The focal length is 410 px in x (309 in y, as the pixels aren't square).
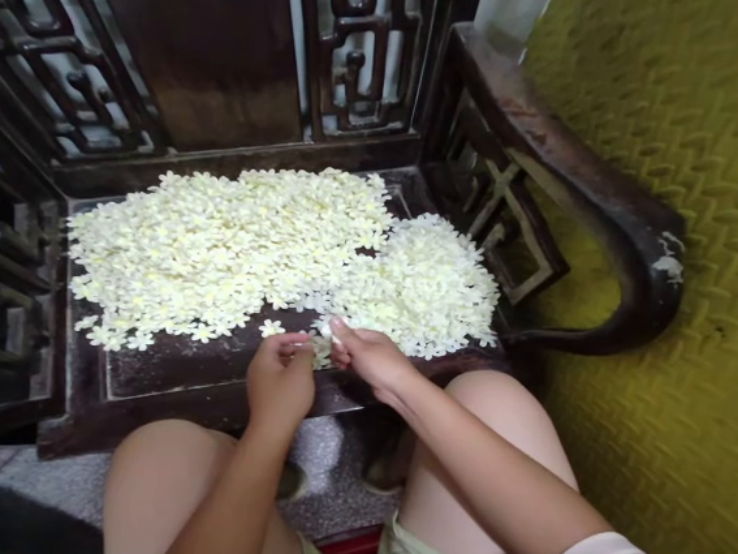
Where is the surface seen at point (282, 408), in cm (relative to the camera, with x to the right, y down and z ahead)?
(-6.7, 13.2, 29.1)

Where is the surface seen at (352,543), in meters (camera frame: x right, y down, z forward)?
(-0.017, 0.406, 0.404)

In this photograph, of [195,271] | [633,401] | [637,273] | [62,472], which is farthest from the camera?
[62,472]

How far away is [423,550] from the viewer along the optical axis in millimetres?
310

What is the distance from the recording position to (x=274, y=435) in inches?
10.94

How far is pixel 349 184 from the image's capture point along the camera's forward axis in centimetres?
66.8

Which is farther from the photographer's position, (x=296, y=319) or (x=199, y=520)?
(x=296, y=319)

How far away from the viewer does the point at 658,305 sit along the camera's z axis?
1.054ft

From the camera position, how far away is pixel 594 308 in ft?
1.510

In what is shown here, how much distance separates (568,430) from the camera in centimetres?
49.8

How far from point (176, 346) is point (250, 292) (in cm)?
13.3

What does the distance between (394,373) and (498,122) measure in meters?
0.367

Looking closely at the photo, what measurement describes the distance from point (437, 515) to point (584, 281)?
356 millimetres

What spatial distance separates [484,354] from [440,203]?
309 millimetres

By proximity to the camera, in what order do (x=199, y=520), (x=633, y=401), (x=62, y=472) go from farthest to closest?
(x=62, y=472), (x=633, y=401), (x=199, y=520)

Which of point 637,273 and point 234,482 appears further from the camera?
point 637,273

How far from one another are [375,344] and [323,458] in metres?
0.524

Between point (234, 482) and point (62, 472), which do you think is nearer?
point (234, 482)

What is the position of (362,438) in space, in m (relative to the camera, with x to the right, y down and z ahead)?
(-0.012, 0.418, 0.744)

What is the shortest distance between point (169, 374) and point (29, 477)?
53.9 cm

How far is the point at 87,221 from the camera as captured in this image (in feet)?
1.930

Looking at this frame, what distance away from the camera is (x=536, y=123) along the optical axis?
46.5 centimetres

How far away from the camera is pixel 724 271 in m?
0.315
